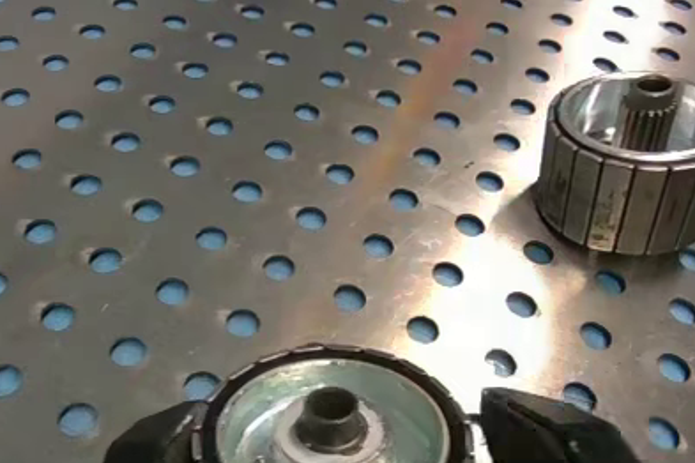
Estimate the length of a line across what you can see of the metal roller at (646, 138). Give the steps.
Physical size ≈ 3.7 cm
Opposite edges: (623, 253), (659, 75)
Size in the image = √((659 − 623)² + (253 − 75)²) = 182 px
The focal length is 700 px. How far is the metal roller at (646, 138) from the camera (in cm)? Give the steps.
Depth = focal length × physical size ÷ size in the image = 700 × 3.7 ÷ 182 = 14.2 cm
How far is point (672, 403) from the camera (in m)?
0.127
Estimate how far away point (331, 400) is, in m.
0.098
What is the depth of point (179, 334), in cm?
13.1
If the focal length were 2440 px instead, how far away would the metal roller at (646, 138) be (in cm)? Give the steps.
Depth = focal length × physical size ÷ size in the image = 2440 × 3.7 ÷ 182 = 49.6 cm
